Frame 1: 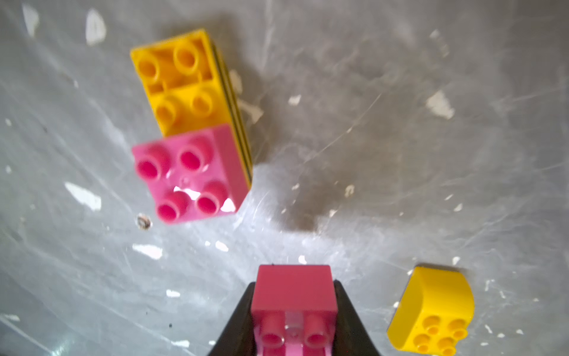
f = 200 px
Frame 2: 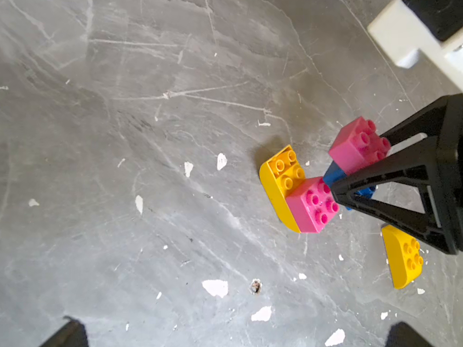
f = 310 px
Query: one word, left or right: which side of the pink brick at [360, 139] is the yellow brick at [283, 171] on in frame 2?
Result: left
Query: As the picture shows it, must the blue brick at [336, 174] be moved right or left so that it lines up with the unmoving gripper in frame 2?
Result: left
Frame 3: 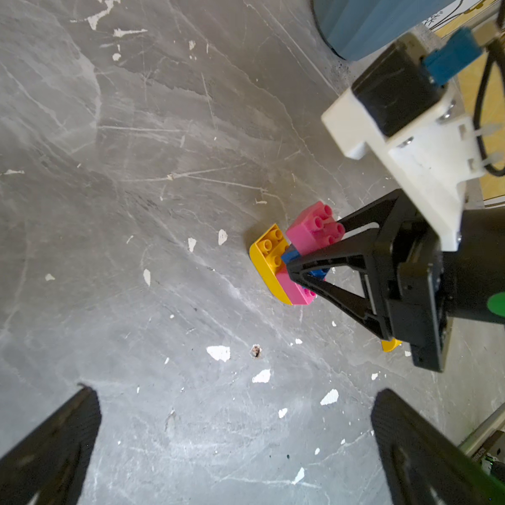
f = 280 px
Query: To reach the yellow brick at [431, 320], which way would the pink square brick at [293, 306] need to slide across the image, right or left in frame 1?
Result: right
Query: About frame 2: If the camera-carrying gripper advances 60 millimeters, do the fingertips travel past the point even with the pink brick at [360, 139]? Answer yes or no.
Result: no
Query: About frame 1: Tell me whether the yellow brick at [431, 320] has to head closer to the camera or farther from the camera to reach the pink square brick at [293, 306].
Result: closer
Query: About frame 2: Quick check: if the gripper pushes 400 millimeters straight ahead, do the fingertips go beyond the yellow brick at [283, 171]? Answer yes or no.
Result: yes
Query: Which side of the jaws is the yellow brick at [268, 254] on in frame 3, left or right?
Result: right
